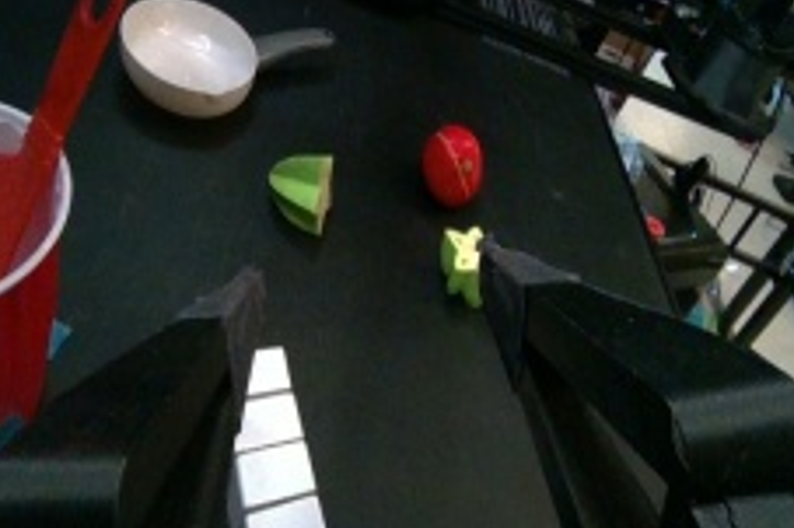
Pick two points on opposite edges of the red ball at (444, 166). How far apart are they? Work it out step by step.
Physical span ≈ 5.0 cm
Opposite edges: (424, 166), (480, 166)
Span in the image = 480 - 424 = 56 px
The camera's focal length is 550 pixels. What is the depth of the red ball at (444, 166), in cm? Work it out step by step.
Distance from the camera = focal length * physical span / span in the image = 550 * 5.0 / 56 = 49.1 cm
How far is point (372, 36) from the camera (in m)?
0.662
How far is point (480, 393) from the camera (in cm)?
40.5
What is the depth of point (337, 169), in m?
0.505
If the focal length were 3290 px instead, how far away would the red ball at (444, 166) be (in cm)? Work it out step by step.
Distance from the camera = focal length * physical span / span in the image = 3290 * 5.0 / 56 = 293.8 cm
